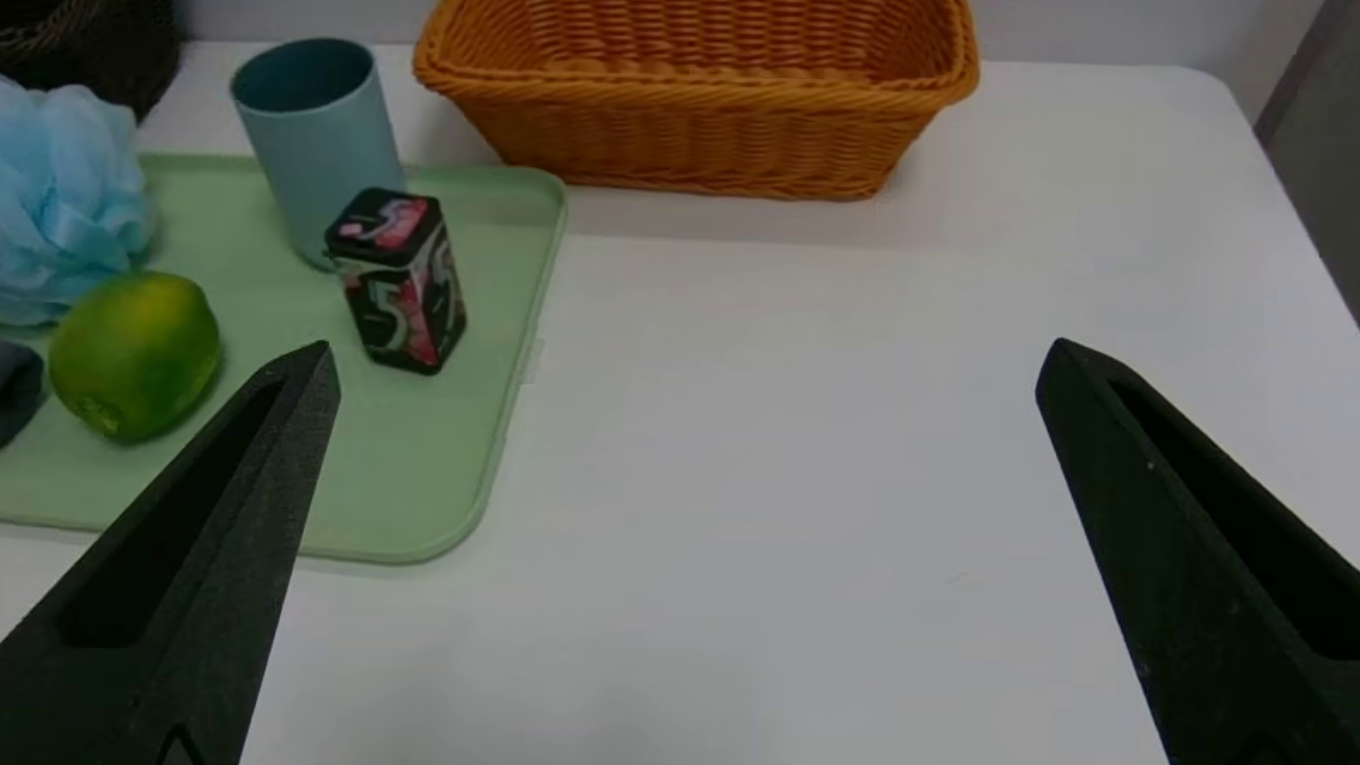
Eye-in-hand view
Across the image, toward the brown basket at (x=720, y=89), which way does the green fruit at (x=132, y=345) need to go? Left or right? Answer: right
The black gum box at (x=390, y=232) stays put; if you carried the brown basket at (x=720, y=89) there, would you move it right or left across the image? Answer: left
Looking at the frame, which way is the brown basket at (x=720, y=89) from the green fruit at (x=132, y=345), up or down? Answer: up
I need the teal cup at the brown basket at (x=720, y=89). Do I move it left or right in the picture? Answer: right
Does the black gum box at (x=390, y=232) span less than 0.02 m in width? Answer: no
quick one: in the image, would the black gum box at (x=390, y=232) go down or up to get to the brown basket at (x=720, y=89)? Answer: up
